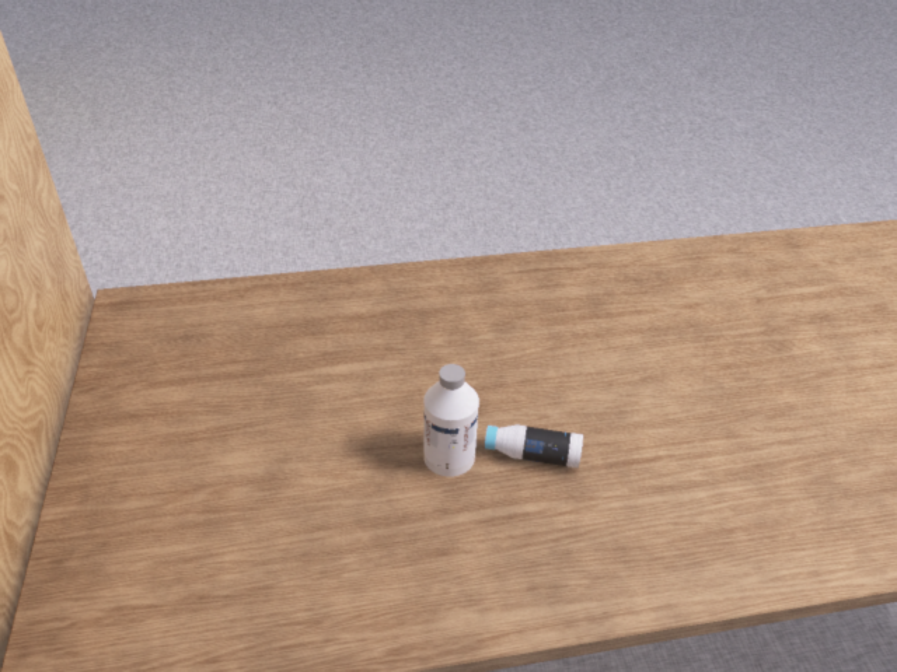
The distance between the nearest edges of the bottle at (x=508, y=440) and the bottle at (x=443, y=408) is 0.012 m.
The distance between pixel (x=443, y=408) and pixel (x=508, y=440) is 0.117 m.
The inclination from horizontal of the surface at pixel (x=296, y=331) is 0°.
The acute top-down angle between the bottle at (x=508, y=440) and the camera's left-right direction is 11°.
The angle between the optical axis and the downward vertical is 49°.
